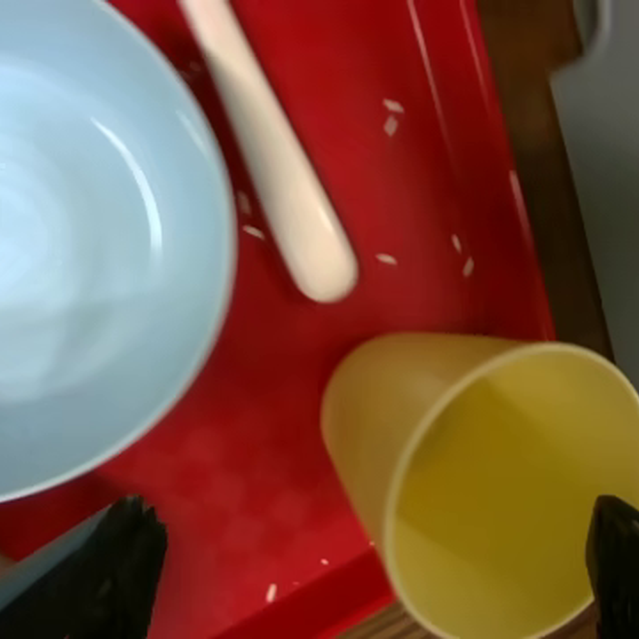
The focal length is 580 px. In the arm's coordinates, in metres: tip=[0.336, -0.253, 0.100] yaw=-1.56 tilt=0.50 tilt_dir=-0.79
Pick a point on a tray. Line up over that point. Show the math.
Tray: at (229, 464)
Going straight down, the gripper lands at: (257, 388)
Gap right in the image: about -0.010 m
Gap up in the image: about -0.026 m
Image right, in the arm's axes = (cos(yaw), sin(yaw)) = (cos(-1.56), sin(-1.56)) = (0.011, -1.000)
Image up, in the arm's axes = (-sin(yaw), cos(yaw)) = (1.000, 0.011)
Move = gap right * image right + gap up * image up = -0.010 * (0.011, -1.000) + (-0.026) * (1.000, 0.011) = (-0.026, 0.010) m
New position = tip + move = (0.336, -0.253) + (-0.026, 0.010) = (0.310, -0.243) m
Distance to move = sqrt((-0.026)^2 + 0.010^2) = 0.028 m
Already lined up (within 0.02 m)? 0.028 >= 0.02, so no
